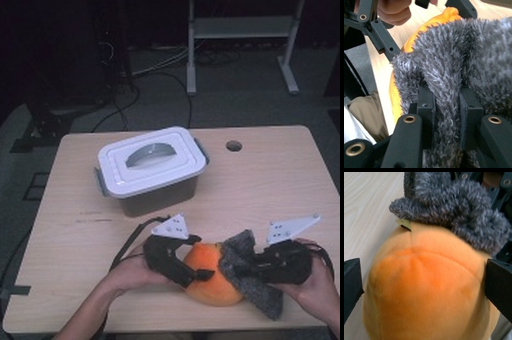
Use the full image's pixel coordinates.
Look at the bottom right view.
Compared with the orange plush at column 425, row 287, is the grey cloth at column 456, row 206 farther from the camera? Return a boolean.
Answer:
true
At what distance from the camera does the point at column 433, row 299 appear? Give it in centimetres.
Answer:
7.2 centimeters
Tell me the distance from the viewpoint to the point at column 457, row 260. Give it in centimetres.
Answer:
8.1 centimeters
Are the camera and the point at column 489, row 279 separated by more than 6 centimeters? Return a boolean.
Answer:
true
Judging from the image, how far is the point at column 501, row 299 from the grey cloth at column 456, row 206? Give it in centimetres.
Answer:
6.2 centimeters
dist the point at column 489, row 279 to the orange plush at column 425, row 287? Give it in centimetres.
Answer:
4.1 centimeters
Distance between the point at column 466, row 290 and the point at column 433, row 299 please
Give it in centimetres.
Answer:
1.9 centimeters
